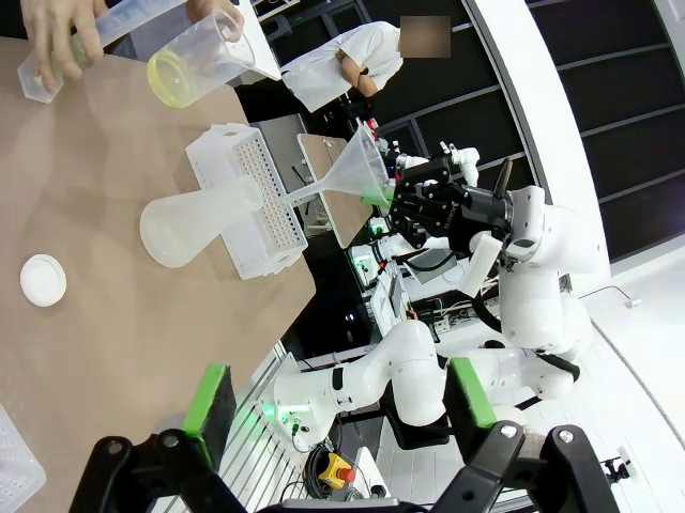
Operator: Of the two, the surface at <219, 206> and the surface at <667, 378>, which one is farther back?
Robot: The surface at <667, 378> is further.
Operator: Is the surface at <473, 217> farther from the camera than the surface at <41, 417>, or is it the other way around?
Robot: The surface at <473, 217> is the more distant one.
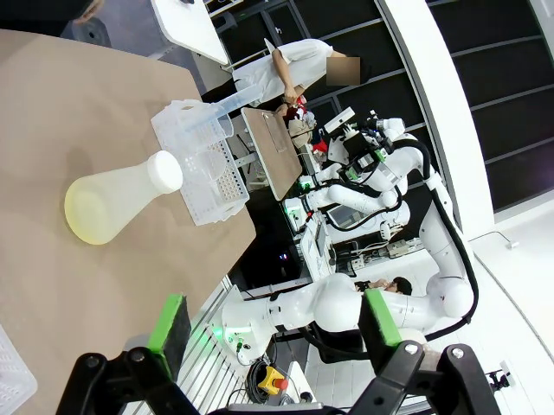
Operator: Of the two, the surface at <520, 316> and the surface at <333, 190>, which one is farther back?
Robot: The surface at <520, 316> is further.
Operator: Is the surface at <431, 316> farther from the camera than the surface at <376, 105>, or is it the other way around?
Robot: The surface at <376, 105> is the more distant one.
